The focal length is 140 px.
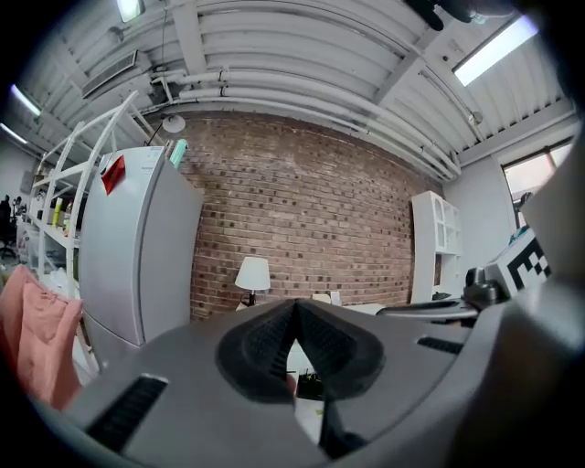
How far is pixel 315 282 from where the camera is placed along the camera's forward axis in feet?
3.254

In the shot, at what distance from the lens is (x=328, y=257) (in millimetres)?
1036

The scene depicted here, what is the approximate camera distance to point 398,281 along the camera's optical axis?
1167 millimetres

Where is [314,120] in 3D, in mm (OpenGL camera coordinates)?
(214, 1125, -1140)

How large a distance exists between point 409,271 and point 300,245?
128.8 centimetres

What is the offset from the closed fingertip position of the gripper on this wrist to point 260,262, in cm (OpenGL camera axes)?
(-18.3, -10.7, -61.4)

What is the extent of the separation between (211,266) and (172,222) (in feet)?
1.389

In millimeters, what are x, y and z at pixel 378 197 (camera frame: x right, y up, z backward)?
(844, 348, -1215)

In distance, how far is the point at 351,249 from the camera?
1.084m

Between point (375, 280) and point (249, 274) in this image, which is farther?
point (375, 280)

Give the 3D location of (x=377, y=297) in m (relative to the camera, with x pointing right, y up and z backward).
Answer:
(0.771, -0.596, -1.092)

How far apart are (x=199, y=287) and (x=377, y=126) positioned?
6.783 ft

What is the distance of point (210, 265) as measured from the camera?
85.4 cm

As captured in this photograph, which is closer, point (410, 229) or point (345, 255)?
point (345, 255)

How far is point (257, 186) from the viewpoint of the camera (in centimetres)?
98.4

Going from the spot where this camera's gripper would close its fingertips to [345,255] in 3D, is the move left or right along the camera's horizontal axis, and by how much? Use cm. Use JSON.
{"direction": "right", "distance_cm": 41.8}

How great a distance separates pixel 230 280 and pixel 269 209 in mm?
565

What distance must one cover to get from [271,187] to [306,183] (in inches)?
11.08

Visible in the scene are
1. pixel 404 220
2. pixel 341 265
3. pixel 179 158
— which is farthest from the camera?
pixel 404 220

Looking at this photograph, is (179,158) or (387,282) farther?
(387,282)

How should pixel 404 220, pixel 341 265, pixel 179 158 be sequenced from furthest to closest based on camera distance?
pixel 404 220 → pixel 341 265 → pixel 179 158

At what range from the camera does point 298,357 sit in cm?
40.2

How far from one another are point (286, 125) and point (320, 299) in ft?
4.919

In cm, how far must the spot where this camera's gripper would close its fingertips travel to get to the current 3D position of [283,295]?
91.4

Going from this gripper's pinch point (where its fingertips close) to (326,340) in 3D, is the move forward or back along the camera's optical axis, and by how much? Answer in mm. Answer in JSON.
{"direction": "back", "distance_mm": 42}

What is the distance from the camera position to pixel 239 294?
870 mm

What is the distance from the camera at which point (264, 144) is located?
103.1 cm
